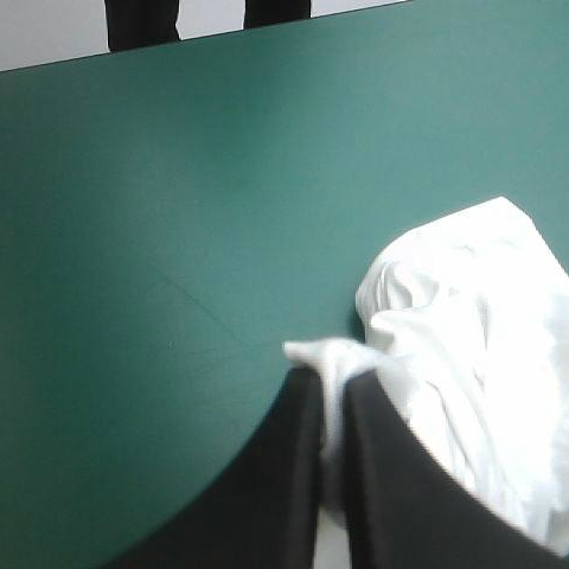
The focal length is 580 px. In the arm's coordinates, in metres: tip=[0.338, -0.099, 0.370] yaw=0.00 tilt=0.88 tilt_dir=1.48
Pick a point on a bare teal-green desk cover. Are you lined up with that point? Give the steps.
Bare teal-green desk cover: at (179, 208)
Spot straight below the gripper: (290, 530)
Offset right in the picture ≈ -0.093 m
Offset up in the picture ≈ 0.240 m
Picture right, in the arm's axes = (cos(yaw), sin(yaw)) = (cos(0.00), sin(0.00)) = (1.000, 0.000)
Picture up, in the arm's axes = (-sin(yaw), cos(yaw)) = (0.000, 1.000)
Move = offset right * picture right + offset up * picture up = -0.093 * (1.000, 0.000) + 0.240 * (0.000, 1.000) = (-0.093, 0.240) m
Target = tip + move = (0.338, -0.099) + (-0.093, 0.240) = (0.245, 0.141) m
Length of the move = sqrt((-0.093)^2 + 0.240^2) = 0.257 m
Lined up (within 0.02 m)? 0.257 >= 0.02, so no
